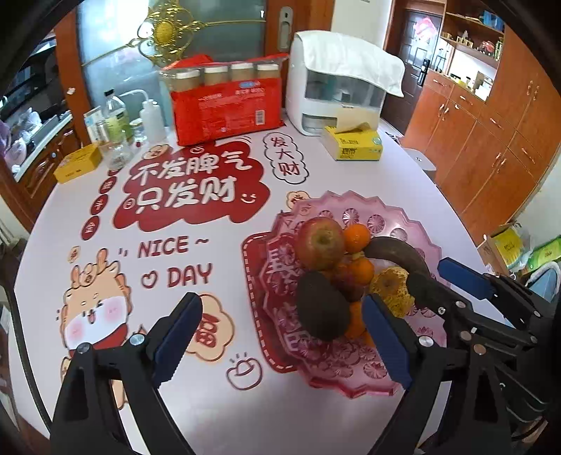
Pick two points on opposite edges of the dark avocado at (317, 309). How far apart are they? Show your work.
Actual size ≈ 5.5 cm
Edges: (301, 325), (338, 289)
Size in the image = sqrt((338 - 301)^2 + (325 - 289)^2) = 52 px
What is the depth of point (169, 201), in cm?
36.9
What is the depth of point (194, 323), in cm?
10.2
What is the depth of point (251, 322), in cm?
25.8
